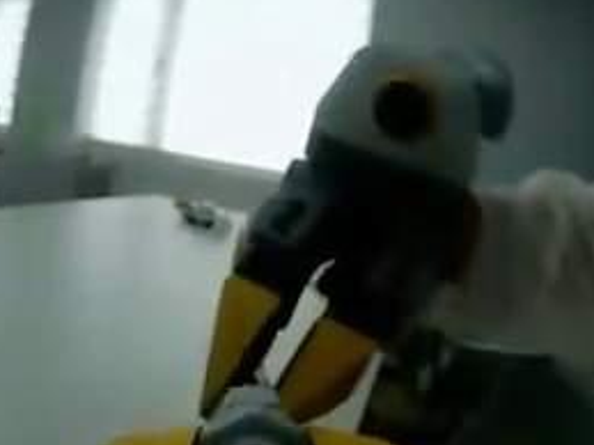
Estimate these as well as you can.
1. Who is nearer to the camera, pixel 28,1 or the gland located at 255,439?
The gland located at 255,439 is the nearer one.
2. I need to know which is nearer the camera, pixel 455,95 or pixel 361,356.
Pixel 361,356 is the nearer one.
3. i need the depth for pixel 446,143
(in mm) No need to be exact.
That's 200 mm.
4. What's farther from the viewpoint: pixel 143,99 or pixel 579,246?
I think pixel 143,99.
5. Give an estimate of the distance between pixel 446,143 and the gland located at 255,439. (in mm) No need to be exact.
About 156 mm.
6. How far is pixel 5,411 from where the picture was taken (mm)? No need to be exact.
Looks like 414 mm.
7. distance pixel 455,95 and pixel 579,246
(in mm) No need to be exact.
Straight line: 162 mm.
